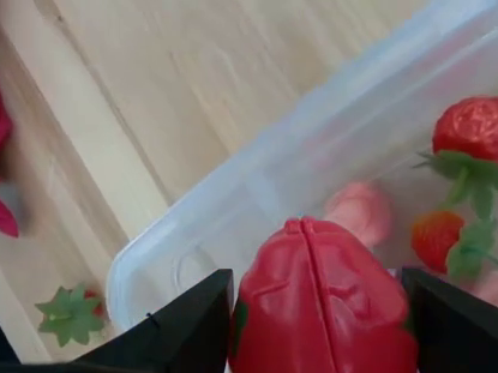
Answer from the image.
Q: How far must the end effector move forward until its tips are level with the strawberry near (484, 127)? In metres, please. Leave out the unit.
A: 0.031
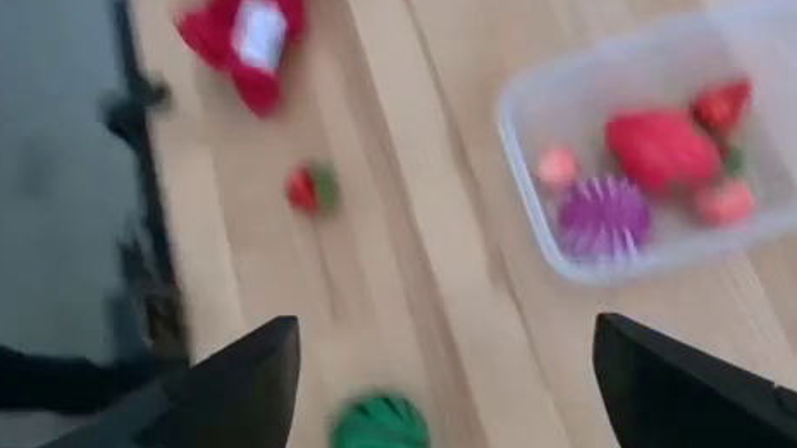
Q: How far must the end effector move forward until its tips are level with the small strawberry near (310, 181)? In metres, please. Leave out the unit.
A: 0.279
